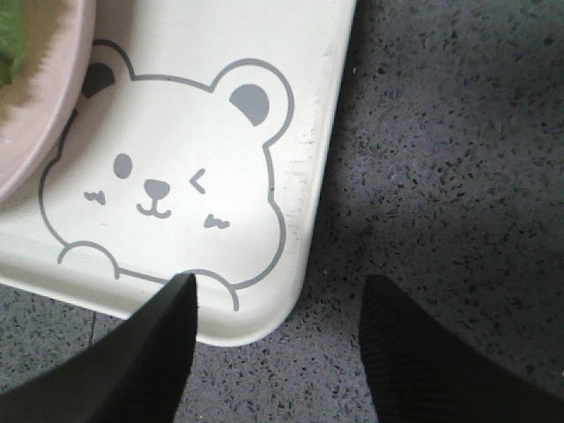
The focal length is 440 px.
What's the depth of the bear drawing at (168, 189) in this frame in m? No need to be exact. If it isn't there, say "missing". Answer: 0.18 m
